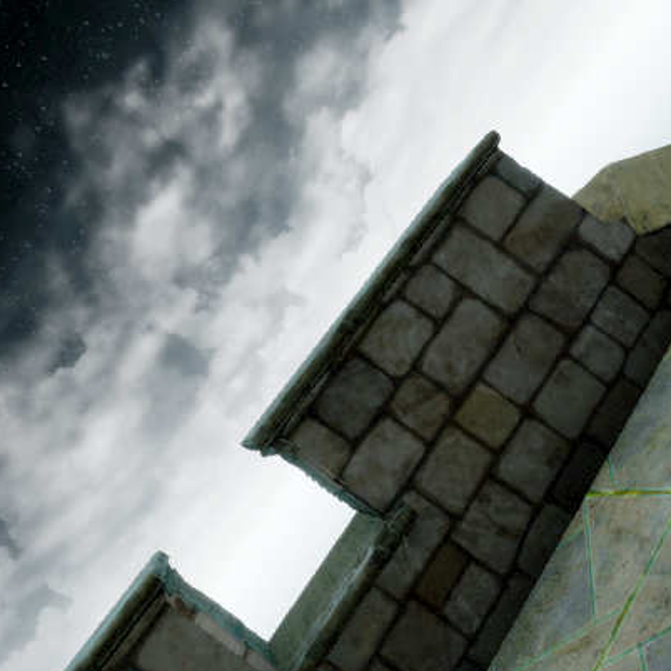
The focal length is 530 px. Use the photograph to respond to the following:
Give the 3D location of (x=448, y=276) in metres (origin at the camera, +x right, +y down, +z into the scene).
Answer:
(0.66, -0.33, 3.14)

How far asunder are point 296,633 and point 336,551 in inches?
20.3

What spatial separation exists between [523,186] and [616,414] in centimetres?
149

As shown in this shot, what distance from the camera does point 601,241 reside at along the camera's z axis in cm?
334

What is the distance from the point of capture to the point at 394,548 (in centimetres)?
258

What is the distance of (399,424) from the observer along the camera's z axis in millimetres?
2820

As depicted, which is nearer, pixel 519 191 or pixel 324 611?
pixel 324 611

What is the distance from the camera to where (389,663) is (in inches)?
95.1

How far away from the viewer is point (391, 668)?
241 centimetres

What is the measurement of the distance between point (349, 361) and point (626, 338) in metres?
1.66

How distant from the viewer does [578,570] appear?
2.38m

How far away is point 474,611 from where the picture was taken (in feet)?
8.33

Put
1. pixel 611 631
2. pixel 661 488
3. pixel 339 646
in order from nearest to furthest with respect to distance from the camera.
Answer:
1. pixel 611 631
2. pixel 661 488
3. pixel 339 646

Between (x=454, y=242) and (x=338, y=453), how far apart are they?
1.42m

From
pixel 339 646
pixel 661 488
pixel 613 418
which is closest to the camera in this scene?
pixel 661 488

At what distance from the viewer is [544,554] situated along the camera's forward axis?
267 centimetres

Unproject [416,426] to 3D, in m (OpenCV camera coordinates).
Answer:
(0.44, 0.50, 2.82)

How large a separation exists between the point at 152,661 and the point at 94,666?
0.25 metres

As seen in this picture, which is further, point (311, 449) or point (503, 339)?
point (503, 339)

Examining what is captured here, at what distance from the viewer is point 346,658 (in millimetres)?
2403

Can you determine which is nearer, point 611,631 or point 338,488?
point 611,631

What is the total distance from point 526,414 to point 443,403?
485 mm

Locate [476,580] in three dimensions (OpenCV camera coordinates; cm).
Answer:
(73, 126, 260)
